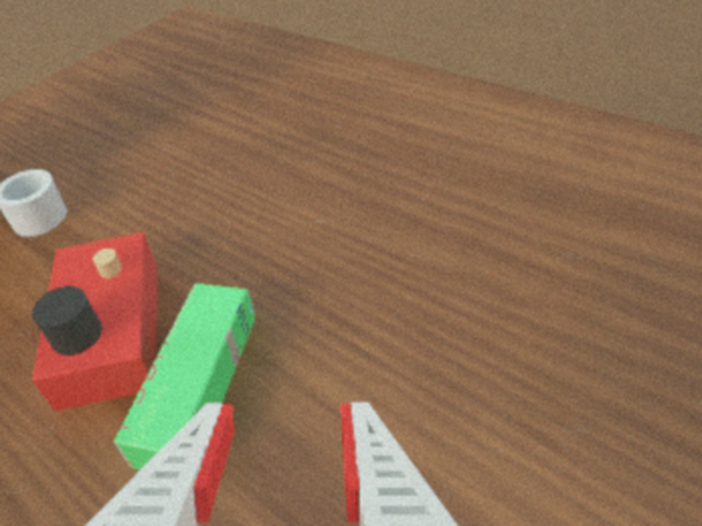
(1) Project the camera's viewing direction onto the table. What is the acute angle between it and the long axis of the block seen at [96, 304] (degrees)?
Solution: 10°
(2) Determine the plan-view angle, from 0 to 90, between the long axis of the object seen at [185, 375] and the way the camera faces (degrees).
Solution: 15°
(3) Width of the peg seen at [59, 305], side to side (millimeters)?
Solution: 21mm
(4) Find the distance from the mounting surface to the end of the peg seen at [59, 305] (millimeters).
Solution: 19mm
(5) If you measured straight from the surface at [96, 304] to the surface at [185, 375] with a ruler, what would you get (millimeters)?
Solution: 59mm
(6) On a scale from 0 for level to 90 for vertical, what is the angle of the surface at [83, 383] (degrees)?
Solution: 90°
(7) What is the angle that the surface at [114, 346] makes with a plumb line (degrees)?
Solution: 90°
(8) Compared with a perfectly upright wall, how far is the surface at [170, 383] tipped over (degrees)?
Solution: 90°
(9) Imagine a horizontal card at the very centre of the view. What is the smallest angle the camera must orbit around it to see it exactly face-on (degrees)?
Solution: 45°
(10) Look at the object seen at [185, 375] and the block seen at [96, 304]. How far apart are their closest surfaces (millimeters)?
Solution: 5mm
